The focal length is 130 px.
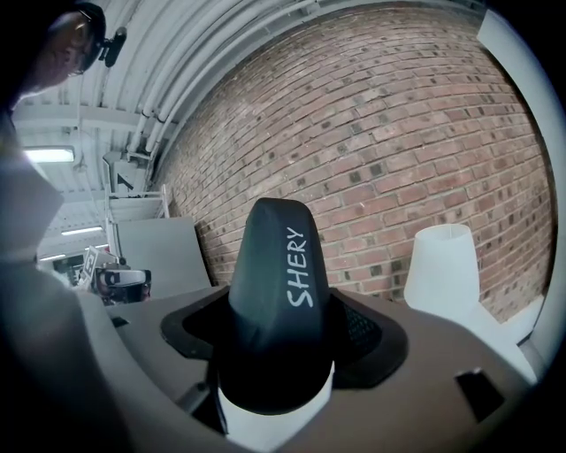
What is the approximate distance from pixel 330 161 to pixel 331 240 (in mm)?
309

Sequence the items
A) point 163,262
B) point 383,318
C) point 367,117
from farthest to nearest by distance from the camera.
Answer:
point 163,262, point 367,117, point 383,318

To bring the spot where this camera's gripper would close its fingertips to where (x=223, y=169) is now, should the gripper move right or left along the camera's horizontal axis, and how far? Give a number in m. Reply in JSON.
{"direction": "left", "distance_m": 0.357}

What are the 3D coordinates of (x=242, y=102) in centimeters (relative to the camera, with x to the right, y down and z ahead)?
(-24.3, -76.5, 64.2)

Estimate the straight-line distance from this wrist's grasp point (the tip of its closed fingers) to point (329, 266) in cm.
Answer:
47.5

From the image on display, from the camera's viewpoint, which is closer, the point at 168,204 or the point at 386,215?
the point at 386,215

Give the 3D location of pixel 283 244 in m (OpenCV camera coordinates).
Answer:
(0.001, 0.014, 0.092)

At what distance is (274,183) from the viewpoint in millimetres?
598

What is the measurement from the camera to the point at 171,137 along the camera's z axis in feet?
4.088

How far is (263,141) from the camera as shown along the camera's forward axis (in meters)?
0.603

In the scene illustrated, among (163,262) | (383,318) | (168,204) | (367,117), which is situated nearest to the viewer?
(383,318)

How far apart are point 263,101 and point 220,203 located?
2.141 feet

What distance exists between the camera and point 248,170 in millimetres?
665

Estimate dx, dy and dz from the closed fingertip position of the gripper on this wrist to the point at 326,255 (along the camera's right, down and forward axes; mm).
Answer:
(191, 73, 413)

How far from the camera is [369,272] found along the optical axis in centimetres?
44.4

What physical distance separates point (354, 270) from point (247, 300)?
519mm

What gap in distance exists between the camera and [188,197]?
1.015 metres

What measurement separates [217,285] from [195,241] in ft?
1.248

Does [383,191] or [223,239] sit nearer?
[383,191]

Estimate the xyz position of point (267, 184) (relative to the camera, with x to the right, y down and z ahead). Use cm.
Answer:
(-6.7, -19.0, 61.7)

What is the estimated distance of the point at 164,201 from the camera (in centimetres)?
111.8

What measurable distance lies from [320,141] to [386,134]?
254 millimetres

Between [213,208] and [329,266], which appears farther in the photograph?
[213,208]

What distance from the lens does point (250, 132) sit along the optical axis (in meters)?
0.633

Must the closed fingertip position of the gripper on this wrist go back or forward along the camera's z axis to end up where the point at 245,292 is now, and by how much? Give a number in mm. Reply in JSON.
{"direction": "back", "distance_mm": 29}

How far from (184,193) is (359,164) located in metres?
1.340

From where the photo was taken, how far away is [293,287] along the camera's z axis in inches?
2.91
